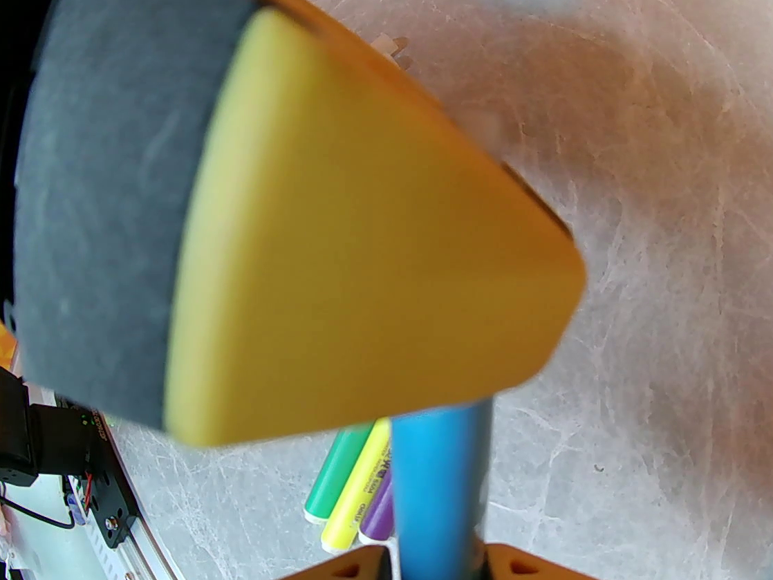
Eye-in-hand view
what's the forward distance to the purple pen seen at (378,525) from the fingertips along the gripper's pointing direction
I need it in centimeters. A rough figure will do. roughly 7 centimeters
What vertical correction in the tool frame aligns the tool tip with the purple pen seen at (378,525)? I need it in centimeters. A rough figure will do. down: 9 centimeters
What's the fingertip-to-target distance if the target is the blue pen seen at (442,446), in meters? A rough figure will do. roughly 0.04 meters
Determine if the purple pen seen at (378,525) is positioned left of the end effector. yes
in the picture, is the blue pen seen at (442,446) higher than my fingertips yes
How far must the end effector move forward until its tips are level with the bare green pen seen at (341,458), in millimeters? roughly 100 millimeters
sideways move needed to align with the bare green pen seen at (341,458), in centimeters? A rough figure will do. left: 4 centimeters
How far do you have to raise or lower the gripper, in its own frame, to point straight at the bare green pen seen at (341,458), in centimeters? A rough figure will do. down: 7 centimeters
